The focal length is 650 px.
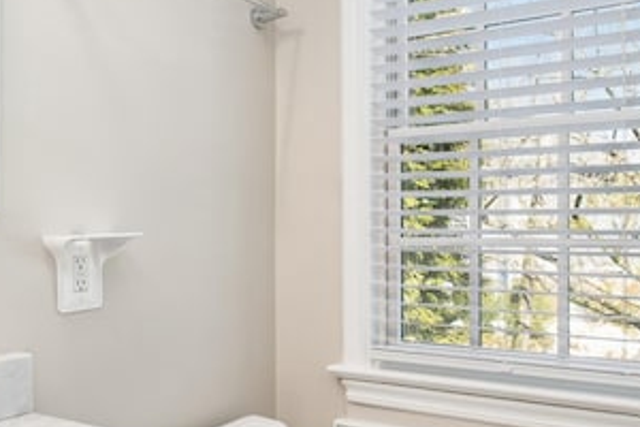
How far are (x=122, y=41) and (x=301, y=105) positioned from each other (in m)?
0.57

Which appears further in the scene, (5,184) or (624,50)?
(624,50)

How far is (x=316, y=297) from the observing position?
182cm

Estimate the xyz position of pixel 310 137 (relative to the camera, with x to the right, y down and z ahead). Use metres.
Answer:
(-0.02, -0.21, 1.83)

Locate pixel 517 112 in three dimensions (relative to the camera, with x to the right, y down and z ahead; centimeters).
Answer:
(48, -24, 156)

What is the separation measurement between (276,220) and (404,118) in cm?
48

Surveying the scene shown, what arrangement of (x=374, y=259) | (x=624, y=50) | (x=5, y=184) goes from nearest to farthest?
(x=5, y=184) < (x=624, y=50) < (x=374, y=259)

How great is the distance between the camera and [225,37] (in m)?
1.70

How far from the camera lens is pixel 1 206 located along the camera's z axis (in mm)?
1172

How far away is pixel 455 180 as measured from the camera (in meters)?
1.65

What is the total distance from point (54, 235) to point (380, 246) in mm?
823

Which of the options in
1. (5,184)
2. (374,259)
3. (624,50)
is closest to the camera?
(5,184)

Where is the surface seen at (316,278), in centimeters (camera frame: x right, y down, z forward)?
(-1, 18, 182)

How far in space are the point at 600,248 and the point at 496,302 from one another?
0.94 feet

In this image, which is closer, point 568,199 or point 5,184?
point 5,184

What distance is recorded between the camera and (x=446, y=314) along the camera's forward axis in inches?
65.8

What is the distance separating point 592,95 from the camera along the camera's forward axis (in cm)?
146

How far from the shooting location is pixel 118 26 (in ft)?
4.60

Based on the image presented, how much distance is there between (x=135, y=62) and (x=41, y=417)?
0.74 m

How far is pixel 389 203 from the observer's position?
174 centimetres

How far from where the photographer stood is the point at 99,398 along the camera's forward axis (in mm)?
1353

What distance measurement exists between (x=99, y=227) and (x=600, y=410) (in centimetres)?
115

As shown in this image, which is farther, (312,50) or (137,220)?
(312,50)
